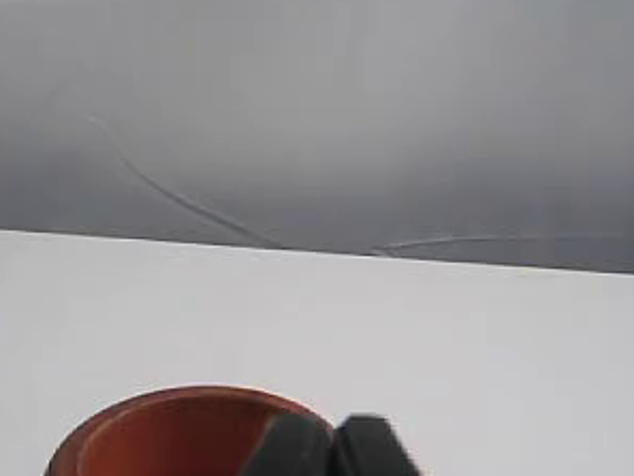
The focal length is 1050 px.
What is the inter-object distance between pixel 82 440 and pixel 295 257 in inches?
16.49

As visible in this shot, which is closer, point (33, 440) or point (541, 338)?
point (33, 440)

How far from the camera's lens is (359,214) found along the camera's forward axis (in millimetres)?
822

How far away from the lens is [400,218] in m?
0.820

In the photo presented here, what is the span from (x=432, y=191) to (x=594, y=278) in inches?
5.92

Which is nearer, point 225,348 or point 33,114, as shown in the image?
point 225,348

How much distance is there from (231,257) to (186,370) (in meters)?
0.158

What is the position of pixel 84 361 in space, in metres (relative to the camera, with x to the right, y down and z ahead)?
(-0.128, 0.068, 0.579)

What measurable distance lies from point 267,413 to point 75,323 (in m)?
0.301

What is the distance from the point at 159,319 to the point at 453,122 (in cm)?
28.6

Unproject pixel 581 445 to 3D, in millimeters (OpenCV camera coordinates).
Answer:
(132, 104, 527)

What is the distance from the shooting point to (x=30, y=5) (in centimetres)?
77.9

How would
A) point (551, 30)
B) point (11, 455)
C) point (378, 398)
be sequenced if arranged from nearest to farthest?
point (11, 455) → point (378, 398) → point (551, 30)

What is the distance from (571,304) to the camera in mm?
679

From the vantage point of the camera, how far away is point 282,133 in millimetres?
803

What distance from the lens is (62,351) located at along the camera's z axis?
587mm

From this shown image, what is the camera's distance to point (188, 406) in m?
0.353

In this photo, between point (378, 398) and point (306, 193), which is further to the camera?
point (306, 193)

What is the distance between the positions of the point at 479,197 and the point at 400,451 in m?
0.714

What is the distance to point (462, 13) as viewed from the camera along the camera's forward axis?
2.486 feet

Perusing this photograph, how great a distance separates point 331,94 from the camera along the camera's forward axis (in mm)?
788

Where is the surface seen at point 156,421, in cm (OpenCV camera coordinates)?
(-5.3, 6.1, 34.8)

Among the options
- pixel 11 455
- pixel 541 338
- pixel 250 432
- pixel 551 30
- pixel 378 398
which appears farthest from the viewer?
pixel 551 30
